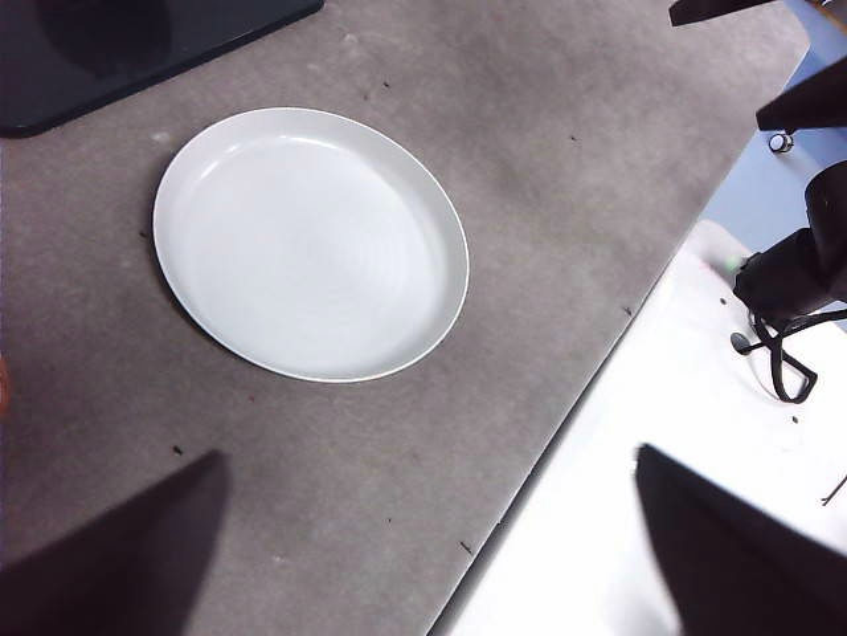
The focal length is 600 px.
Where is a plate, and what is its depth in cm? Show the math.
Pixel: (312, 248)
Edge pixels: (159, 186), (462, 303)
Size in pixels = √((462 − 159)² + (303 − 186)²) = 325 px
True size ≈ 18.7 cm
Depth = focal length × true size / size in pixels = 600 × 18.7 / 325 = 34.5 cm
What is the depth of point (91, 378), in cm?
29.4
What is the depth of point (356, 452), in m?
0.331
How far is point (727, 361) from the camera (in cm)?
47.8
